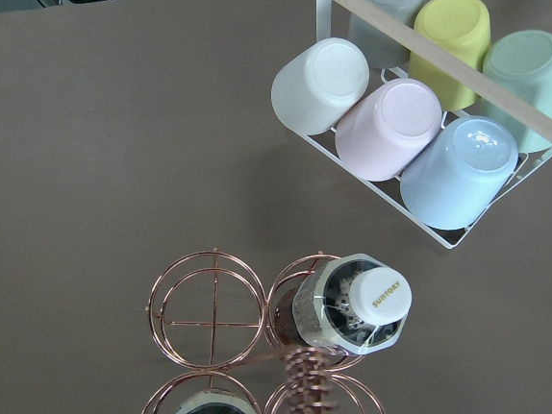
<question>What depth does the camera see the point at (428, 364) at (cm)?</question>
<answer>approx. 45.5 cm</answer>
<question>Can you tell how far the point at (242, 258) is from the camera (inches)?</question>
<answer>approx. 19.8 in</answer>
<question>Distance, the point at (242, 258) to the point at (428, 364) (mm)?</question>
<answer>approx. 223 mm</answer>
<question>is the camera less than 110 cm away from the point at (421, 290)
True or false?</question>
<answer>true</answer>
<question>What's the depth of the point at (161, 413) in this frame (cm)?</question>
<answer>approx. 47.3 cm</answer>
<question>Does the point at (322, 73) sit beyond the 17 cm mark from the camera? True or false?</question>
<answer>true</answer>
